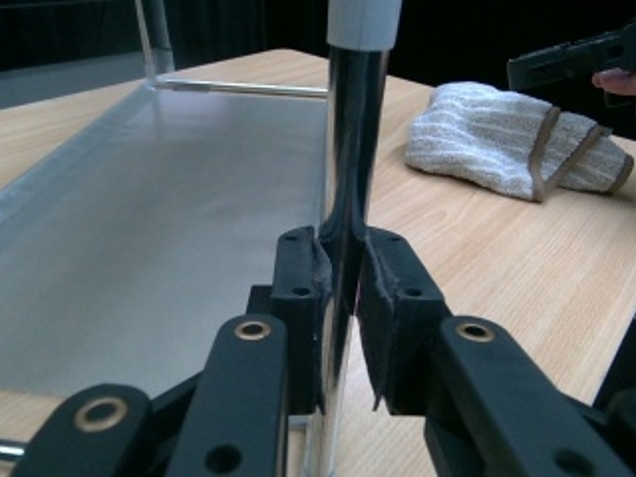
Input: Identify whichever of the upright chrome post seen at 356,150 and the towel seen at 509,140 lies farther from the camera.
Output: The towel is the farther one.
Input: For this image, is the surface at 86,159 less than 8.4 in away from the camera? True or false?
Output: False
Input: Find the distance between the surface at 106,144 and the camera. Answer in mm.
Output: Roughly 415 mm from the viewpoint.
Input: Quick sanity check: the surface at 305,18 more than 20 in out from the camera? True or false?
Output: True
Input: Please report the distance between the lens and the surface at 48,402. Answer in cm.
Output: About 19.4 cm from the camera.
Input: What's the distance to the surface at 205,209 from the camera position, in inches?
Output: It's about 13.0 in away.
